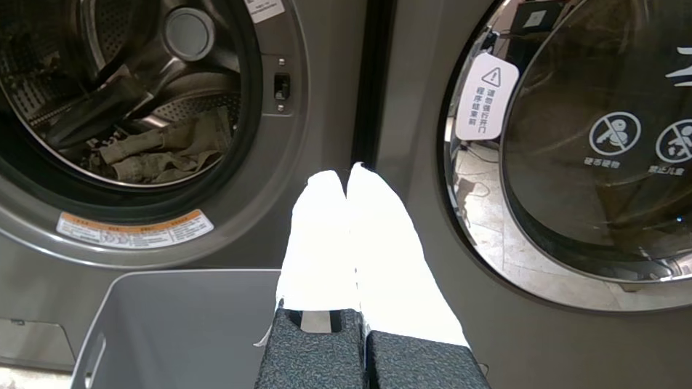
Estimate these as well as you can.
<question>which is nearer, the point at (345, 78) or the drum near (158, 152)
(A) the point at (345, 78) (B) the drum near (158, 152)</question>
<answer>(A) the point at (345, 78)</answer>
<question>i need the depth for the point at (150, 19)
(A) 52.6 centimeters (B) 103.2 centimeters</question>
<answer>(B) 103.2 centimeters</answer>
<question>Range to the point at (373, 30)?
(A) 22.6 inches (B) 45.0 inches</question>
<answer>(A) 22.6 inches</answer>
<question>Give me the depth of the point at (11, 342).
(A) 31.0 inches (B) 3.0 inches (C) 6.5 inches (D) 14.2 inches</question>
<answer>(A) 31.0 inches</answer>
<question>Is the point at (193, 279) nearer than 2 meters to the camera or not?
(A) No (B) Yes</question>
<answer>(B) Yes</answer>
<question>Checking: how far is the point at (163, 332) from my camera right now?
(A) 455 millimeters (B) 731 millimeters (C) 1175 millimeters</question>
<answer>(B) 731 millimeters</answer>
